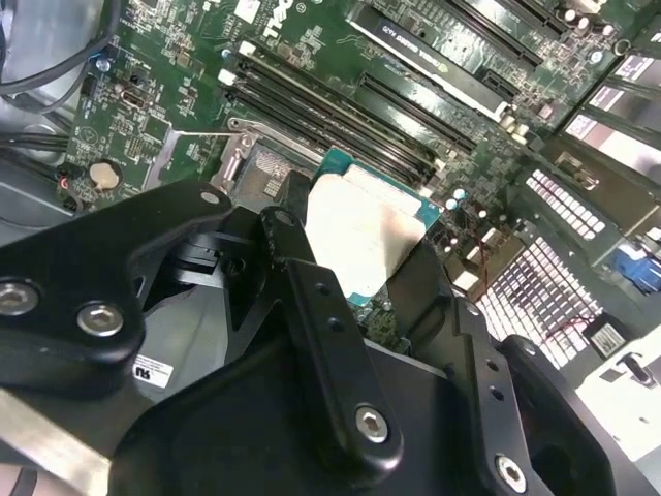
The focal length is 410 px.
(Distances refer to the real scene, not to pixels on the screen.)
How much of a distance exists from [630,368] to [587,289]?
0.054 meters

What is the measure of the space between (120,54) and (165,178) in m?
0.084

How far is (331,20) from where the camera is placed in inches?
9.59

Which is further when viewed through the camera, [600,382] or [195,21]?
[195,21]

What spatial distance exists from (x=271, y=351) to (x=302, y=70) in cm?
22.2

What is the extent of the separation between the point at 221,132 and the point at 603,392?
26.4 centimetres

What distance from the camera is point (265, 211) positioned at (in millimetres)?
112

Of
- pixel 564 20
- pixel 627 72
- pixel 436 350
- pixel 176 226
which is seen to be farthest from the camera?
pixel 627 72

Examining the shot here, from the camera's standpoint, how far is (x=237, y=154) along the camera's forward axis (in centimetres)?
28.0

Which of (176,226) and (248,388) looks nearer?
(248,388)

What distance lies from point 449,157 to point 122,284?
0.258 metres

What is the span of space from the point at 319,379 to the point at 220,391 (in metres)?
0.016

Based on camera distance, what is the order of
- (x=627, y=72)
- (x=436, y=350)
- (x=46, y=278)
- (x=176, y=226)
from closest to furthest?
(x=46, y=278), (x=176, y=226), (x=436, y=350), (x=627, y=72)

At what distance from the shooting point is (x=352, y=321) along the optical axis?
0.082 meters

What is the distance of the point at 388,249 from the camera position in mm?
145

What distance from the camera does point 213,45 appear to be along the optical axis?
0.824 ft

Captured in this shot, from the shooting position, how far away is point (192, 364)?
0.854 ft

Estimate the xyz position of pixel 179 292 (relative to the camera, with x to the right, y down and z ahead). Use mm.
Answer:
(-36, 11, 98)

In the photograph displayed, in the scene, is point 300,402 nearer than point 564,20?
Yes

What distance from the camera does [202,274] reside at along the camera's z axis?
0.103 meters

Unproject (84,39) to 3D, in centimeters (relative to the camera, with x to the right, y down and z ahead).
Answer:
(-15.8, -13.3, 26.1)

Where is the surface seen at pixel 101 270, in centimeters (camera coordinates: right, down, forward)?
(-3.9, 0.4, 6.9)

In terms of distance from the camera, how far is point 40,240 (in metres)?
0.069
